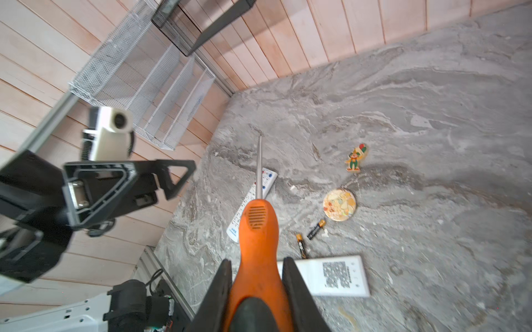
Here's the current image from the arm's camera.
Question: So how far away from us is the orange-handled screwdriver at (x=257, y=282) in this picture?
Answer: 7.3 centimetres

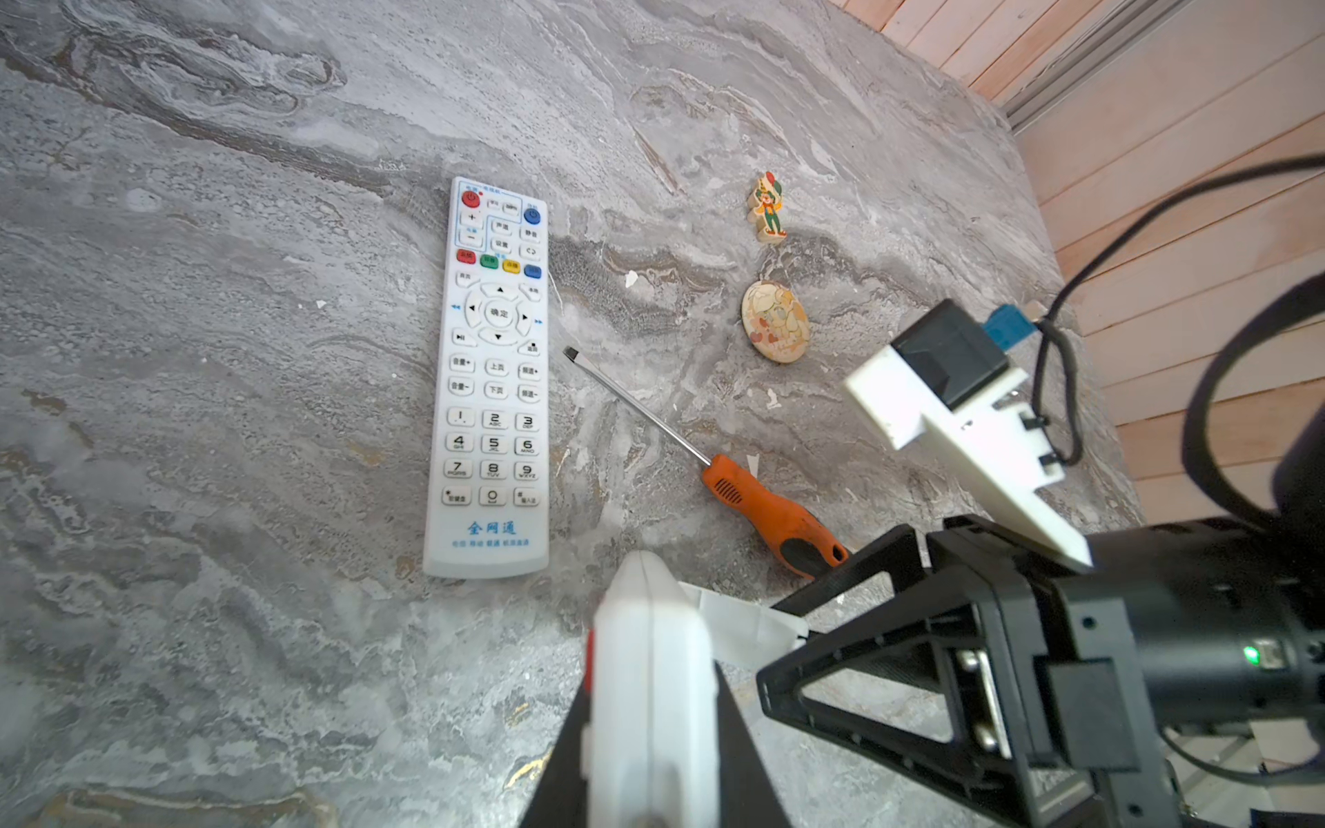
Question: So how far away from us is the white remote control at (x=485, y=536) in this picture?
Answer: 18.9 centimetres

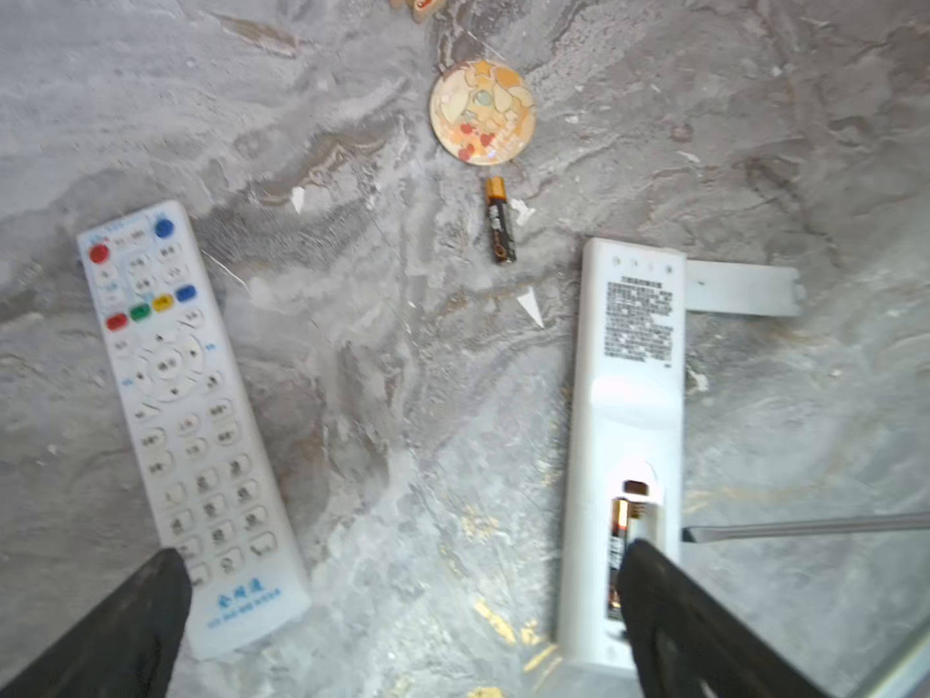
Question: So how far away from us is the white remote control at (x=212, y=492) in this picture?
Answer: 18.4 centimetres

